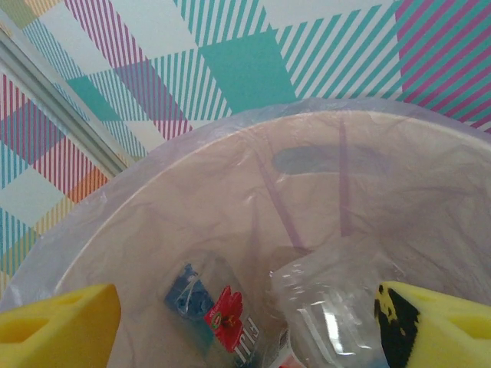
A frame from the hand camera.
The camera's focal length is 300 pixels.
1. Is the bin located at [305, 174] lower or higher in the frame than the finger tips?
In the frame, the bin located at [305, 174] appears higher than the finger tips.
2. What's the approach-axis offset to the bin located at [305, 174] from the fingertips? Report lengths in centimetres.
Approx. 15.3 centimetres.
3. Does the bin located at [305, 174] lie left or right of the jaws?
The answer is right.
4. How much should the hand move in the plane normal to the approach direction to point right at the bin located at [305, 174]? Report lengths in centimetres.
The gripper should go 4.9 centimetres to the right and 2.6 centimetres down.
